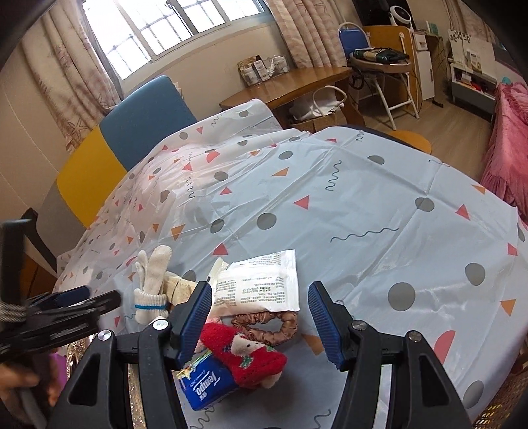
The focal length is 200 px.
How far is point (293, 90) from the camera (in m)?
0.612
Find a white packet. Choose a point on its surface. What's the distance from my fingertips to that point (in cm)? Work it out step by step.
Where the fingertips would meet: at (260, 286), depth: about 12.9 cm
White packet: at (257, 284), depth: about 21.7 cm
Ahead = object depth - fingertip depth = 21.7 - 12.9 = 8.8 cm
Right of the fingertips: about -0.2 cm
Down from the fingertips: about 2.2 cm
Straight-line distance = sqrt(ahead^2 + right^2 + down^2) = sqrt(8.8^2 + (-0.2)^2 + 2.2^2) = 9.1 cm
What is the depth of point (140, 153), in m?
0.712
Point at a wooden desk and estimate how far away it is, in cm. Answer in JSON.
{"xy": [297, 82], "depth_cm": 68.1}
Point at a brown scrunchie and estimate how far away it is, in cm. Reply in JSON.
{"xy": [267, 327], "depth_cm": 21.0}
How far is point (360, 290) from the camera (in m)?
0.191
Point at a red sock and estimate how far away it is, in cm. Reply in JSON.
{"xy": [244, 356], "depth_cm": 16.1}
